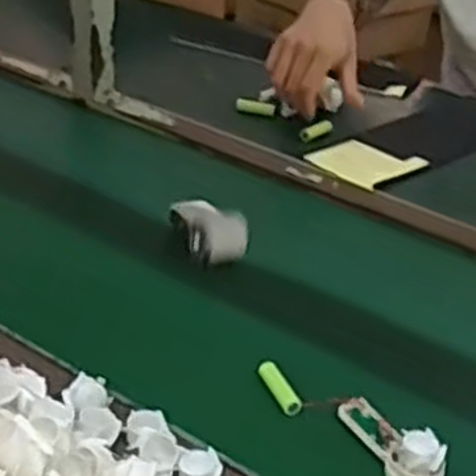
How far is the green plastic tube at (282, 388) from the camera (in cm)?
68.4
